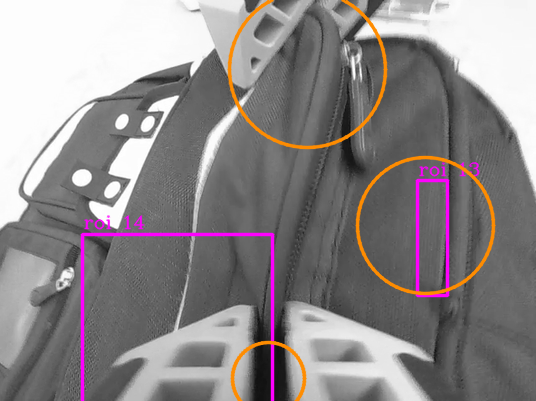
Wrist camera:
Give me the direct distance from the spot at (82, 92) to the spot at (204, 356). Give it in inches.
Approx. 21.8 inches.
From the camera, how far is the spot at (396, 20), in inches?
Approx. 14.4 inches.
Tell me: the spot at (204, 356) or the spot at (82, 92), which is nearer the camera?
The spot at (204, 356).
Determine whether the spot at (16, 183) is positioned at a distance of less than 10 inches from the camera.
No.
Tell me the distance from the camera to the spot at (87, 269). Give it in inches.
Approx. 8.8 inches.
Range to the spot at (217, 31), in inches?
Approx. 5.2 inches.
